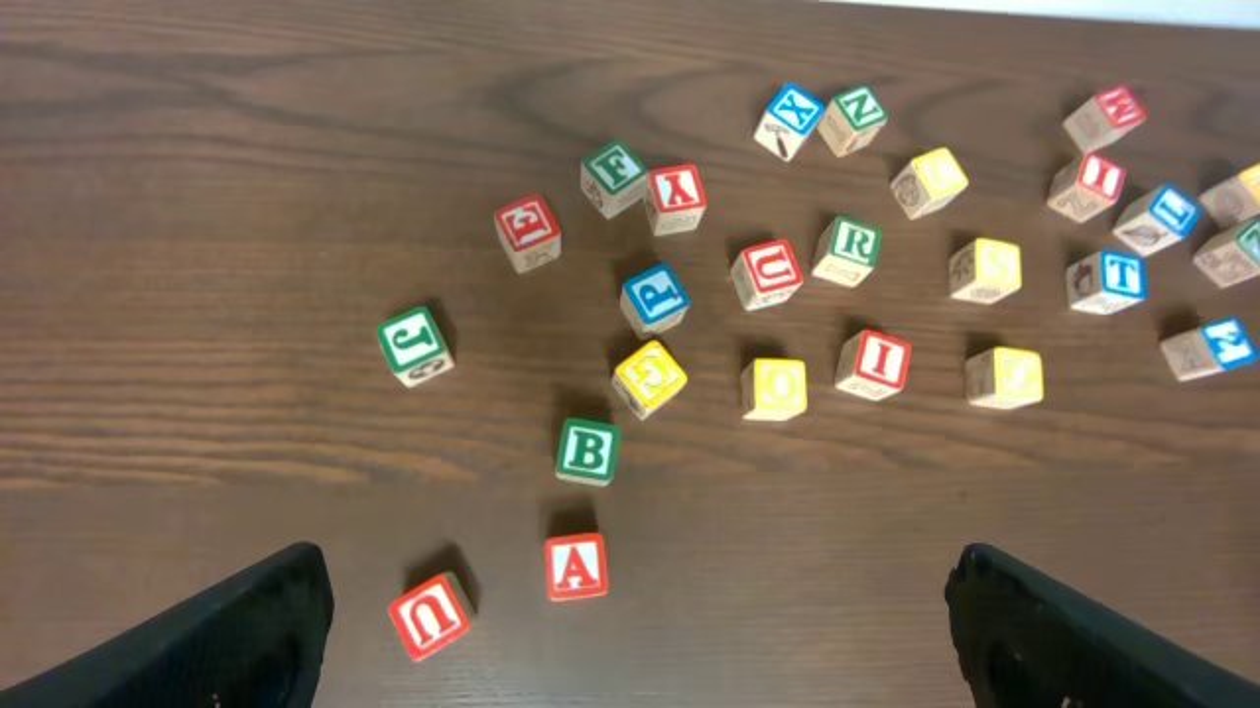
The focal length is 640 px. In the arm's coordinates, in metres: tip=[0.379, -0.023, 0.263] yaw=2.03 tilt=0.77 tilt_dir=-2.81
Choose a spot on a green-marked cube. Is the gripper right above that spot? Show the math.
Green-marked cube: pixel (587, 439)
Going straight down, the gripper lands at: (572, 563)
Error right in the image ≈ 0.006 m
Error up in the image ≈ 0.064 m
Image right, in the arm's axes = (cos(yaw), sin(yaw)) = (cos(2.03), sin(2.03)) = (-0.443, 0.896)
Image up, in the arm's axes = (-sin(yaw), cos(yaw)) = (-0.896, -0.443)
Move = error right * image right + error up * image up = 0.006 * (-0.443, 0.896) + 0.064 * (-0.896, -0.443) = (-0.060, -0.023) m
Goal = tip + move = (0.379, -0.023) + (-0.060, -0.023) = (0.319, -0.046) m
Distance to move = sqrt((-0.060)^2 + (-0.023)^2) = 0.064 m
Lined up (within 0.02 m)? 0.064 >= 0.02, so no
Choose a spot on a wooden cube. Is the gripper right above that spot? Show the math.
Wooden cube: pixel (408, 335)
Going straight down, the gripper lands at: (572, 563)
Error right in the image ≈ -0.094 m
Error up in the image ≈ 0.118 m
Image right, in the arm's axes = (cos(yaw), sin(yaw)) = (cos(2.03), sin(2.03)) = (-0.443, 0.896)
Image up, in the arm's axes = (-sin(yaw), cos(yaw)) = (-0.896, -0.443)
Move = error right * image right + error up * image up = -0.094 * (-0.443, 0.896) + 0.118 * (-0.896, -0.443) = (-0.064, -0.136) m
Goal = tip + move = (0.379, -0.023) + (-0.064, -0.136) = (0.315, -0.159) m
Distance to move = sqrt((-0.064)^2 + (-0.136)^2) = 0.150 m
Lined up (within 0.02 m)? 0.150 >= 0.02, so no
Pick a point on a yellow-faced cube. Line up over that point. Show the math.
Yellow-faced cube: pixel (776, 400)
Going straight down, the gripper lands at: (572, 563)
Error right in the image ≈ 0.111 m
Error up in the image ≈ 0.089 m
Image right, in the arm's axes = (cos(yaw), sin(yaw)) = (cos(2.03), sin(2.03)) = (-0.443, 0.896)
Image up, in the arm's axes = (-sin(yaw), cos(yaw)) = (-0.896, -0.443)
Move = error right * image right + error up * image up = 0.111 * (-0.443, 0.896) + 0.089 * (-0.896, -0.443) = (-0.129, 0.060) m
Goal = tip + move = (0.379, -0.023) + (-0.129, 0.060) = (0.250, 0.037) m
Distance to move = sqrt((-0.129)^2 + 0.060^2) = 0.142 m
Already lined up (within 0.02 m)? 0.142 >= 0.02, so no
